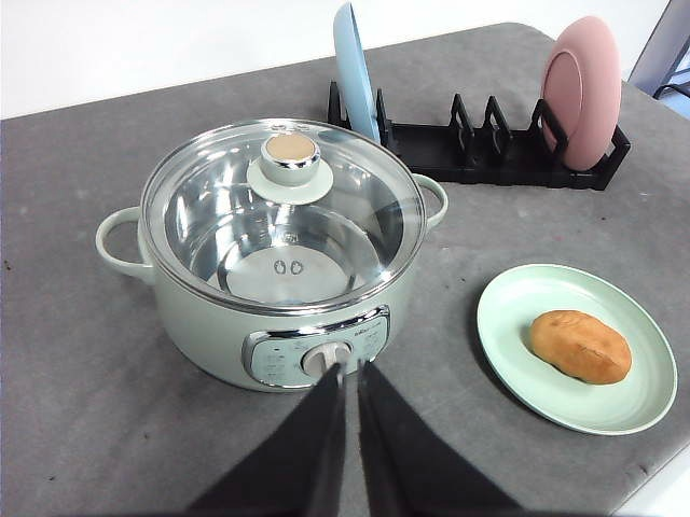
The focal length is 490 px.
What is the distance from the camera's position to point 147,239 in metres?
0.385

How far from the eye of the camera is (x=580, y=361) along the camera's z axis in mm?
472

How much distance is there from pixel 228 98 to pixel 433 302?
48.3 cm

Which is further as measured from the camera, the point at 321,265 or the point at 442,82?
the point at 442,82

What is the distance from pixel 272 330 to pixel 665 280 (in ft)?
1.682

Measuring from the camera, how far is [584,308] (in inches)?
21.94

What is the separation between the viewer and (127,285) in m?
0.523

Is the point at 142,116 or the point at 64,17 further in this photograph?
the point at 142,116

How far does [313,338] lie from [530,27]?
103.9 cm

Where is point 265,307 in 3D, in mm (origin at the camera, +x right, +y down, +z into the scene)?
(-67, 36, 351)

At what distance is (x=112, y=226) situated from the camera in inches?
16.31

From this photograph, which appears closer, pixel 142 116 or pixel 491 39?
pixel 142 116

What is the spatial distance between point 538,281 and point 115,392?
45.6 centimetres

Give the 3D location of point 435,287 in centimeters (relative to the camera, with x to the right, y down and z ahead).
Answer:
(8.8, 3.4, 56.5)

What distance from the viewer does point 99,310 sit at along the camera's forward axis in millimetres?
499

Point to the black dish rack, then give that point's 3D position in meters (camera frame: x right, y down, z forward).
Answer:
[491,151], at (0.195, -0.158, 0.726)

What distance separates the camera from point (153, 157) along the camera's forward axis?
670 millimetres

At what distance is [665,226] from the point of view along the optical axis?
0.684 m
